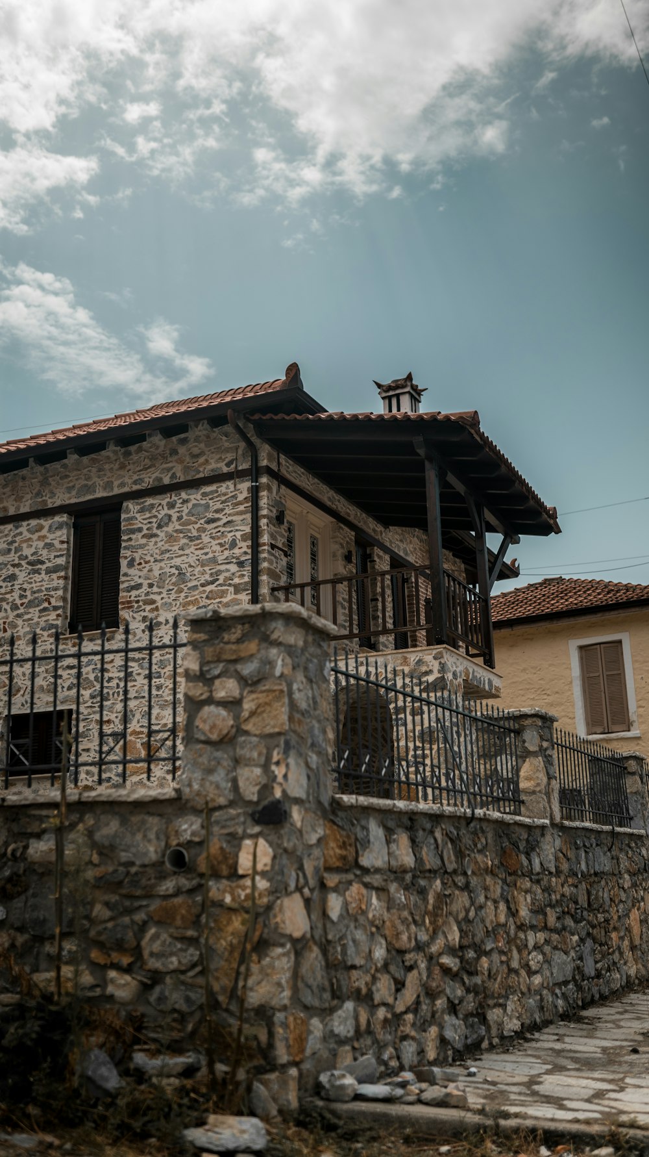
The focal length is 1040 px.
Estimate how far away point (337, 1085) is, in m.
4.75
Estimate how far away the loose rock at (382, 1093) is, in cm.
482.4
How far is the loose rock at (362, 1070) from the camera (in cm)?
503.9
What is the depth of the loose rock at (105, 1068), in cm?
458.6
